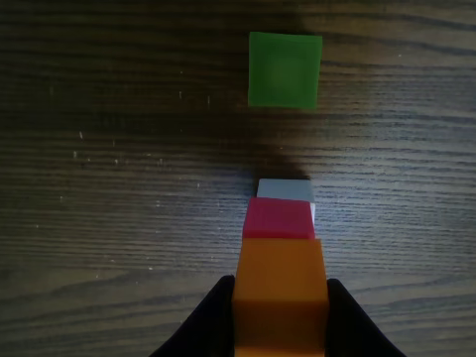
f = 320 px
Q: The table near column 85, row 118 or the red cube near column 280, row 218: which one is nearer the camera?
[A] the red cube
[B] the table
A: A
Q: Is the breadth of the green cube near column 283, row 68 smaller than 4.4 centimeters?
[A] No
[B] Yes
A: B
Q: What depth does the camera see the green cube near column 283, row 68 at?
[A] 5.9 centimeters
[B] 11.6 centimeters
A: B
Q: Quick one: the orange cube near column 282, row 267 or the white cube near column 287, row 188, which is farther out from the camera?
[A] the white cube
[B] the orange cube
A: A
